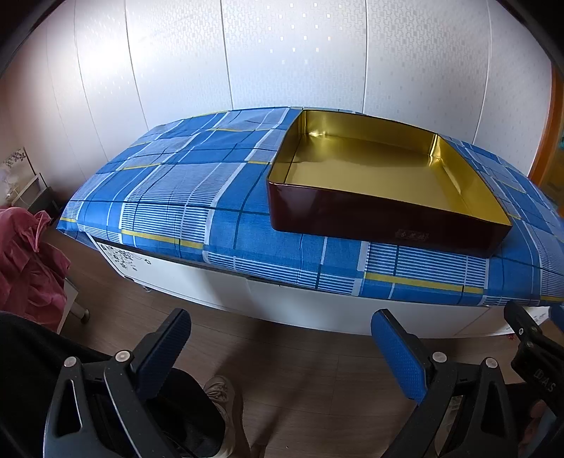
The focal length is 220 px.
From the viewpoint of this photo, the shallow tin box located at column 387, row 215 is 7 inches away.
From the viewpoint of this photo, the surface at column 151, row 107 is 23 inches away.
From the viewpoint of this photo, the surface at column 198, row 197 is 10 inches away.
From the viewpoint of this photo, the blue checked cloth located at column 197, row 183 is 11 inches away.
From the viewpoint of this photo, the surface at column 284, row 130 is 16 inches away.
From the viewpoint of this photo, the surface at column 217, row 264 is 10 inches away.
